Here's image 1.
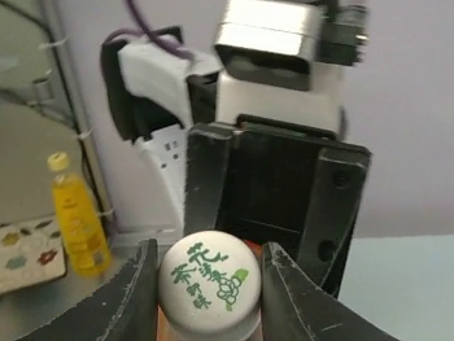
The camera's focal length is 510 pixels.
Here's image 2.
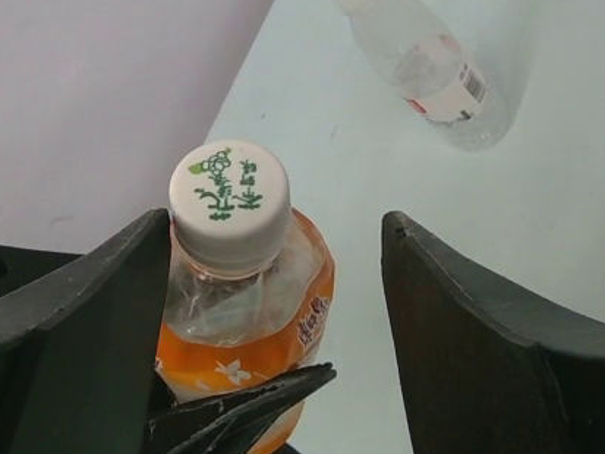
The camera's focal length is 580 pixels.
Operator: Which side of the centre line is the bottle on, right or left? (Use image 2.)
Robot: right
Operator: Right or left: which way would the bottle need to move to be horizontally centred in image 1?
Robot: right
